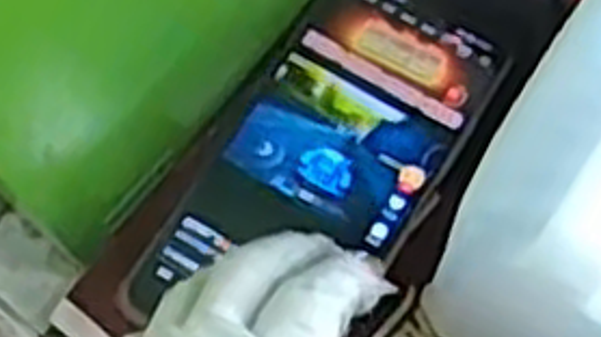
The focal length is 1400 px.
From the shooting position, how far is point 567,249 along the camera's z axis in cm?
36.4

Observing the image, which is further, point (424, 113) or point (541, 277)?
point (424, 113)

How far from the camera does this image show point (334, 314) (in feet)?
1.34

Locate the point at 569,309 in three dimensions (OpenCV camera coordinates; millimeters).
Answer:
(73, 38, 381)

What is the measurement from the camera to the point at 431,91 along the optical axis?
1.766 feet

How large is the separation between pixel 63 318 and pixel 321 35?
0.495 feet

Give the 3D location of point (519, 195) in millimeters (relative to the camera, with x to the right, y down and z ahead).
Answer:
(61, 8, 393)

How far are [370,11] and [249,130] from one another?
0.07 metres

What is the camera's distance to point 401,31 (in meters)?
0.55

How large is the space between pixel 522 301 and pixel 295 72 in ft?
0.57

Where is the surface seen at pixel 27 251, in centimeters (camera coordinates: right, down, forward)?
(-11.3, 3.4, 58.3)

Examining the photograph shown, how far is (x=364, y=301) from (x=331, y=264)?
1.5cm

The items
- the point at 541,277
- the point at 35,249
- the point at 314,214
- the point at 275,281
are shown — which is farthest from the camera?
the point at 35,249

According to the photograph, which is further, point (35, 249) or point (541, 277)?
point (35, 249)

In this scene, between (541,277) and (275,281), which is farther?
(275,281)

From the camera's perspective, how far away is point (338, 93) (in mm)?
537

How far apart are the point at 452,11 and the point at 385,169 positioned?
8.7 centimetres

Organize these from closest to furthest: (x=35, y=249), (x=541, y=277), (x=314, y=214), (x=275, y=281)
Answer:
(x=541, y=277), (x=275, y=281), (x=314, y=214), (x=35, y=249)

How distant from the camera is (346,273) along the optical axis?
1.387ft

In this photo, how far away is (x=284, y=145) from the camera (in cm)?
52.7

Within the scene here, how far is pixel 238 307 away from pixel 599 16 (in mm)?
134

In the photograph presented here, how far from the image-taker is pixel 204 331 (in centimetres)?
40.1

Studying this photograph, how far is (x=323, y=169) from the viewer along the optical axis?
0.53 metres
